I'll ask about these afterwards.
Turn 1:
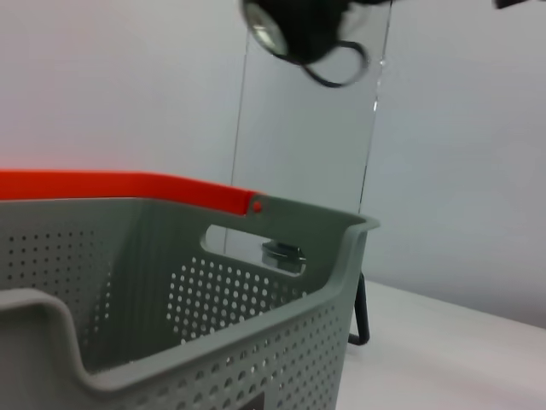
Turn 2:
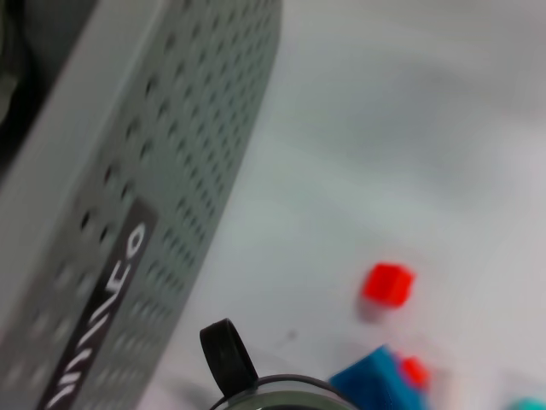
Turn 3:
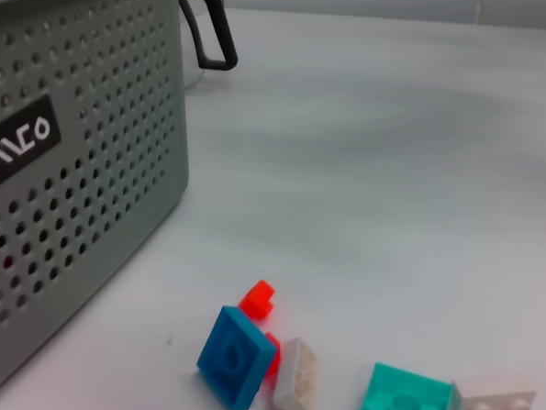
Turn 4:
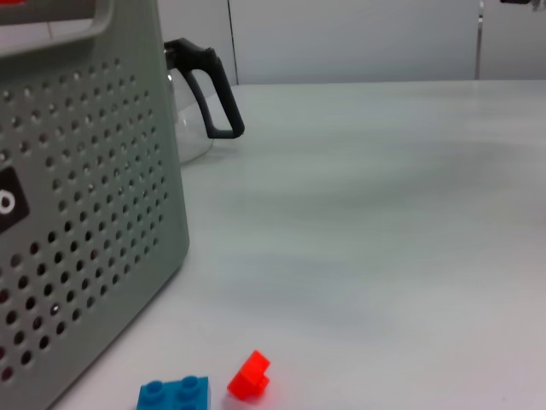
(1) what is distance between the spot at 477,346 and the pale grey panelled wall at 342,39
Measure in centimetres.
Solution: Around 68.0 centimetres, point to point.
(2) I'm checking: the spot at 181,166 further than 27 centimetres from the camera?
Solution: yes
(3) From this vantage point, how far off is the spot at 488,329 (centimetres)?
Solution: Around 27.0 centimetres.
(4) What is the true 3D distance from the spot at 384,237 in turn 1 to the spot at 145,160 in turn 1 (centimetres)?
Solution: 56.7 centimetres or so.
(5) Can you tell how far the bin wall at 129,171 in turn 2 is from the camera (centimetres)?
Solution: The depth is 11.6 centimetres.
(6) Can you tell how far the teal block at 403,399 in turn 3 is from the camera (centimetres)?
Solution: I'd estimate 22.8 centimetres.
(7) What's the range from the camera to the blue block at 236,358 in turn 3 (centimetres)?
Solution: It's about 23.7 centimetres away.
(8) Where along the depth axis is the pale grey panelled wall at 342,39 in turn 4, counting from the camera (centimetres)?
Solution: About 84.5 centimetres from the camera.
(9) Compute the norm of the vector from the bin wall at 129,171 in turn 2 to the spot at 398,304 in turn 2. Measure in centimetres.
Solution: Around 14.7 centimetres.
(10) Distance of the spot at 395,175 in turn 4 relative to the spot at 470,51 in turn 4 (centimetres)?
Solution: 44.5 centimetres or so.
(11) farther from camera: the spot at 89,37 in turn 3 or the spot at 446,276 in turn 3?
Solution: The spot at 446,276 in turn 3 is further.
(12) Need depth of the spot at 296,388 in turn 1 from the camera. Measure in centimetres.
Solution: The depth is 30.9 centimetres.
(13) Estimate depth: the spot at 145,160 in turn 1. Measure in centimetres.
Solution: The spot at 145,160 in turn 1 sits about 52.8 centimetres away.
